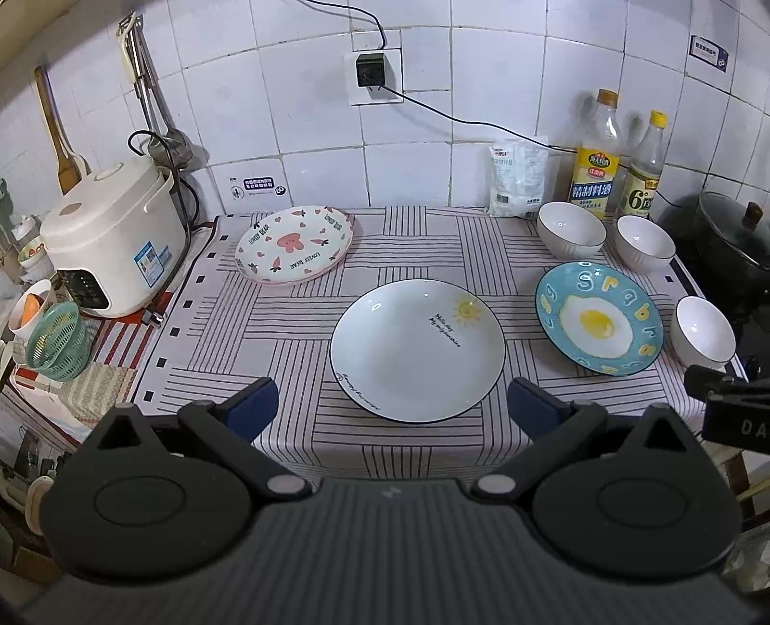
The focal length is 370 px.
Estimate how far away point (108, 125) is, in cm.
49.3
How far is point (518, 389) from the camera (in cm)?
12.5
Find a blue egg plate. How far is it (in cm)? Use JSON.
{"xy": [599, 319], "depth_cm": 44.9}
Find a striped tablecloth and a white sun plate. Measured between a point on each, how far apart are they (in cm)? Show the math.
Striped tablecloth: pixel (299, 331), depth: about 48.6 cm
White sun plate: pixel (417, 351), depth: about 44.7 cm
Offset in the image plane: about 15.7 cm
Depth offset = 48.6 - 44.7 = 3.9 cm
Straight-line distance = sqrt(offset in the image plane^2 + depth offset^2) = sqrt(15.7^2 + 3.9^2) = 16.2 cm
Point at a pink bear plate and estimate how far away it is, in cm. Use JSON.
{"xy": [294, 243], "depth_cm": 60.7}
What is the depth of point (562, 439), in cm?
7.5
